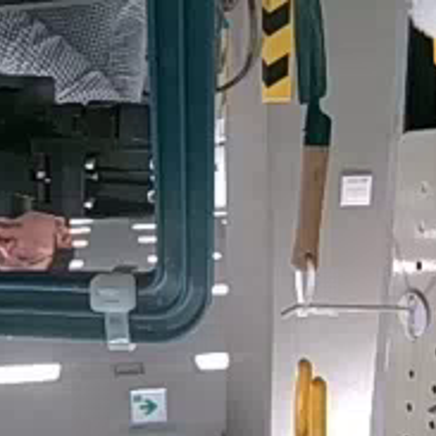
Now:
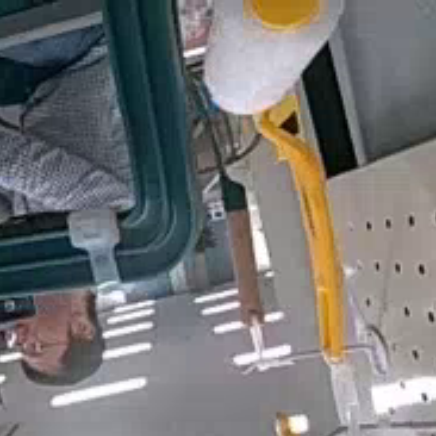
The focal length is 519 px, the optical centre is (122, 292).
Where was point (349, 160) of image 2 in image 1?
[432, 119]
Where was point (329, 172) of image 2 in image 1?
[410, 126]
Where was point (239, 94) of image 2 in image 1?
out of view
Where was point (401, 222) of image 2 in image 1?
out of view
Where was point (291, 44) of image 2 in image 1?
out of view
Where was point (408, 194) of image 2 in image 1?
out of view
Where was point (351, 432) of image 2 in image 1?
out of view
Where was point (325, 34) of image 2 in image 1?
out of view
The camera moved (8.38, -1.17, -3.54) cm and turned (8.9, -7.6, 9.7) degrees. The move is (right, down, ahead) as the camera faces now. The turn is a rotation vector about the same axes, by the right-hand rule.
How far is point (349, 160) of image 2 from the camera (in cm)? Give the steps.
In image 1: (432, 119)
Lens distortion: small
With the camera's turn undone = (432, 119) rotated by (-8.9, 7.6, -9.7) degrees = (486, 137)
Shift in x = 486 - 349 = 137 px
Pixels from centre = 486 - 122 = 364 px
Depth = (focal length · move right - pixels from centre · move ahead) / shift = (519 · 8.38 - 364 · (-3.54)) / 137 = (4349.22 - (-1288.56)) / 137 = 5637.78 / 137 = 41.2 cm
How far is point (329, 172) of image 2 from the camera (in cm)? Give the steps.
In image 1: (410, 126)
Lens distortion: small
With the camera's turn undone = (410, 126) rotated by (-8.9, 7.6, -9.7) degrees = (464, 148)
Shift in x = 464 - 329 = 135 px
Pixels from centre = 464 - 122 = 342 px
Depth = (focal length · move right - pixels from centre · move ahead) / shift = (519 · 8.38 - 342 · (-3.54)) / 135 = (4349.22 - (-1210.68)) / 135 = 5559.9 / 135 = 41.2 cm
